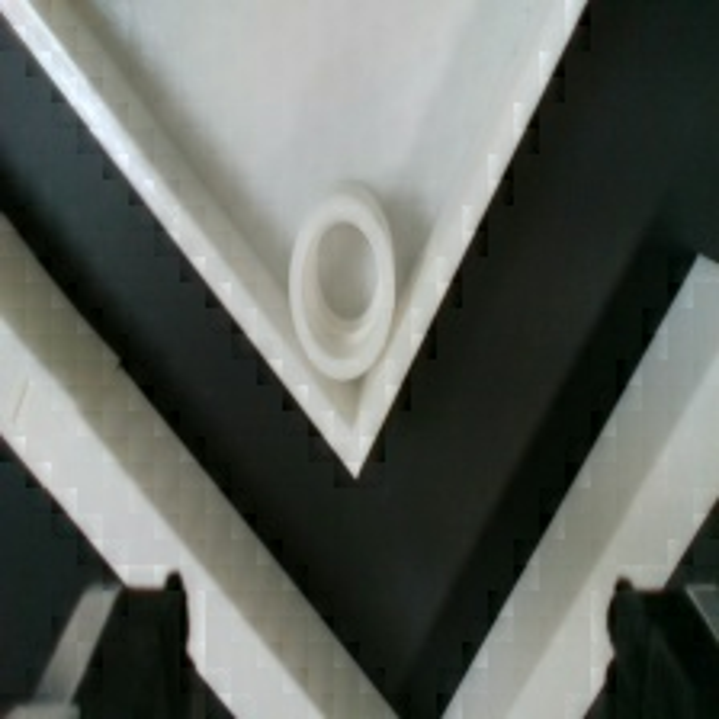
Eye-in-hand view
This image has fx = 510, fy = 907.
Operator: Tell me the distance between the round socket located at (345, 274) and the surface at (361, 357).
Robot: ~2.3 centimeters
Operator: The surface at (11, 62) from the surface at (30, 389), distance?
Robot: That's roughly 6.4 centimeters.
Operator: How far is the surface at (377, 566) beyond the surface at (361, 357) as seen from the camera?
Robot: 3.3 centimeters.
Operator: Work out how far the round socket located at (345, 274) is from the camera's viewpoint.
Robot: I'd estimate 18.1 centimeters.
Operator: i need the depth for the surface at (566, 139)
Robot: The surface at (566, 139) sits about 17.2 centimeters away.
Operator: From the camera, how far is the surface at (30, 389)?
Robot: Roughly 16.5 centimeters from the viewpoint.
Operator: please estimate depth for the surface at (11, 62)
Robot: 17.2 centimeters from the camera.
